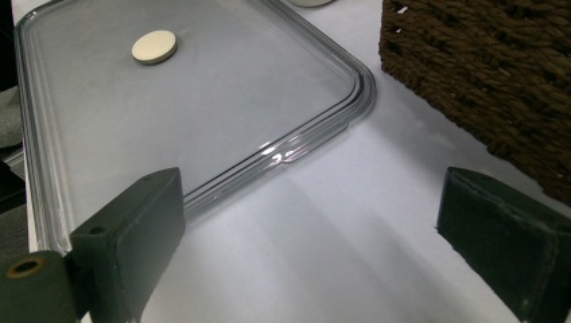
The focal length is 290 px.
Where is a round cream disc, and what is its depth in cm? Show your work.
Position in the image: (154, 50)
Edge pixels: (135, 57), (176, 37)
Span in pixels = sqrt((176 - 135)**2 + (57 - 37)**2) = 46 px
Real span ~ 3.4 cm
Distance = focal length * real span / span in pixels = 290 * 3.4 / 46 = 21.4 cm
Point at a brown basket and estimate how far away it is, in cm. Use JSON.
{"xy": [477, 53], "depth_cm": 12.3}
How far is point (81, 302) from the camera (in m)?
0.055
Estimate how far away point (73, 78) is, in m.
0.226
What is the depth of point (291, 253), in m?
0.131
